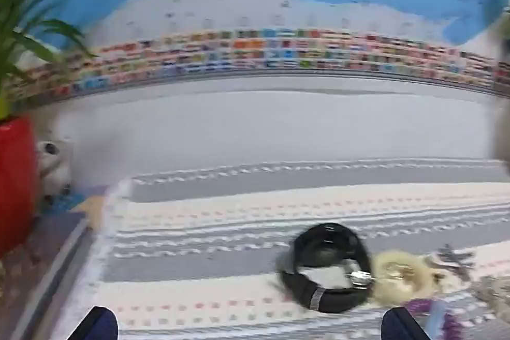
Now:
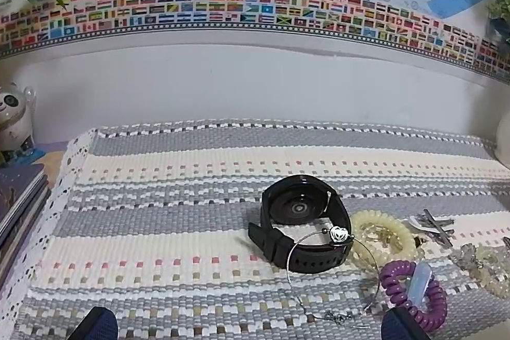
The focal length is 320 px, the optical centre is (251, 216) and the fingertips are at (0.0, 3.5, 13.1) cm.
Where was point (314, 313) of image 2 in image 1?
out of view
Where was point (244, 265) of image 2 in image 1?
[276, 307]
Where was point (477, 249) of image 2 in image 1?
[495, 280]
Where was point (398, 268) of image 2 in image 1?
[418, 306]
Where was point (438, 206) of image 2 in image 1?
[460, 238]
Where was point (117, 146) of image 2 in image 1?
[156, 193]
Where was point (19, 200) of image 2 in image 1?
[66, 246]
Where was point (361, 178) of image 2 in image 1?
[386, 215]
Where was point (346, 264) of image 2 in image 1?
[370, 303]
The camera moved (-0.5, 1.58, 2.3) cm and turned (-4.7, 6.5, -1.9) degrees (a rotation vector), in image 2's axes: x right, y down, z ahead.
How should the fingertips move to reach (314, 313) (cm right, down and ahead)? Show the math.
Same point in image 1: out of view, so can't triangulate
Estimated depth ≈ 18.0 cm
Right of the camera ≈ 3.7 cm
Down from the camera ≈ 5.7 cm
Offset = (right, down, depth) - fingertips = (3.7, 5.7, 18.0) - (0.0, 3.5, 13.1) = (3.7, 2.2, 4.9) cm
Would the fingertips close on that exact spot? no
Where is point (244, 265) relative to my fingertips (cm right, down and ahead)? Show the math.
Same point in image 1: (276, 307)
Lens distortion: too large to triangulate
Estimated depth ≈ 21.0 cm
Right of the camera = (x - centre x) · depth / focal length = (244 - 251) · 21.0 / 320 = -0.5 cm
Down from the camera = (y - centre y) · depth / focal length = (265 - 216) · 21.0 / 320 = 3.2 cm
Offset = (right, down, depth) - fingertips = (-0.5, 3.2, 21.0) - (0.0, 3.5, 13.1) = (-0.5, -0.3, 7.9) cm
Would the fingertips close on that exact spot? no
